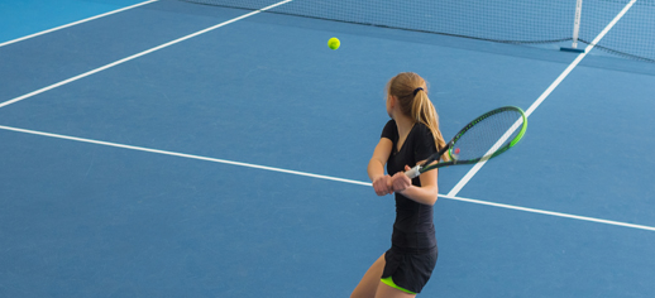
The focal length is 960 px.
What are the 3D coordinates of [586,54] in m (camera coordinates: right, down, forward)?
(3.19, -1.16, 11.60)

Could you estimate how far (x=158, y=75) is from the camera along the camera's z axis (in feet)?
32.9

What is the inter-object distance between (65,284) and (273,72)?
4.77m

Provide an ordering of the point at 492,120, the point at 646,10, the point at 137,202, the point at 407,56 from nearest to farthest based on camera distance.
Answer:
the point at 137,202, the point at 492,120, the point at 407,56, the point at 646,10

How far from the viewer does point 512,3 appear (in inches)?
561

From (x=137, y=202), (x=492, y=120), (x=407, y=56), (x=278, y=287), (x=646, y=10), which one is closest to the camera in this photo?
(x=278, y=287)

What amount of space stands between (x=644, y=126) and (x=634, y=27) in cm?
441

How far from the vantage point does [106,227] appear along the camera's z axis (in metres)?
6.65

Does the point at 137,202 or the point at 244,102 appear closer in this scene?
the point at 137,202

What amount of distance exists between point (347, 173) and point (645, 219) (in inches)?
92.1

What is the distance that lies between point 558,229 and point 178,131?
11.3 ft

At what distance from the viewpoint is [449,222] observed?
6877mm

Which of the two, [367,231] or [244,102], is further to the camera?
[244,102]

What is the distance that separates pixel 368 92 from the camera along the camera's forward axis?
32.2 feet

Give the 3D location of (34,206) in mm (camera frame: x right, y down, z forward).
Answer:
(-2021, 394, 6936)

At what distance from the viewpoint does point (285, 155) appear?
802 cm

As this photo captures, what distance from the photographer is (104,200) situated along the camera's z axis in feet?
23.2

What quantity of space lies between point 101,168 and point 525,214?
3263mm

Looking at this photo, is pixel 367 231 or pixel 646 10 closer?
pixel 367 231

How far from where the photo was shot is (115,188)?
7.27 metres

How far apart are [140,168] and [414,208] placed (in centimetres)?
391

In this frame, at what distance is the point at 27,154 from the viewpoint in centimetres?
785

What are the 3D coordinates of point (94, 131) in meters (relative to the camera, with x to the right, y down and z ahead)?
(-1.96, -0.15, 8.38)
